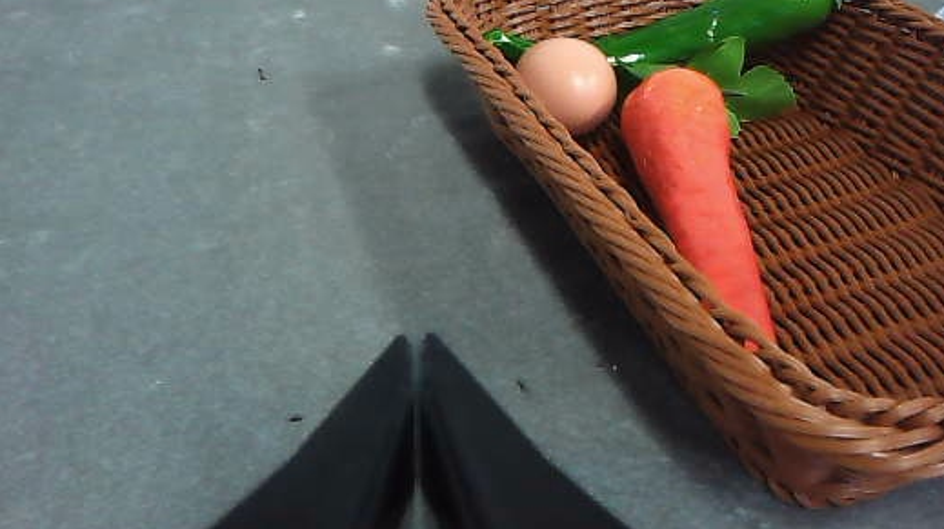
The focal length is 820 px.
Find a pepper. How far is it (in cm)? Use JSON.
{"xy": [750, 15], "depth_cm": 37.9}
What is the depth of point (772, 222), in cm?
32.0
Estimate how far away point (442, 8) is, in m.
0.38
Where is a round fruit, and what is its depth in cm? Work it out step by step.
Position in the image: (568, 82)
Opposite edges: (536, 44), (608, 115)
Apparent span = sqrt((608 - 536)^2 + (115 - 44)^2) = 101 px
Actual span ≈ 4.5 cm
Distance from the camera = focal length * actual span / apparent span = 820 * 4.5 / 101 = 36.5 cm
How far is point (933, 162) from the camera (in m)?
0.33
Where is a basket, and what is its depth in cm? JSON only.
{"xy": [622, 239], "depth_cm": 23.4}
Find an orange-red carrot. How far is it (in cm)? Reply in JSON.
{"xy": [695, 179], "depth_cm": 29.4}
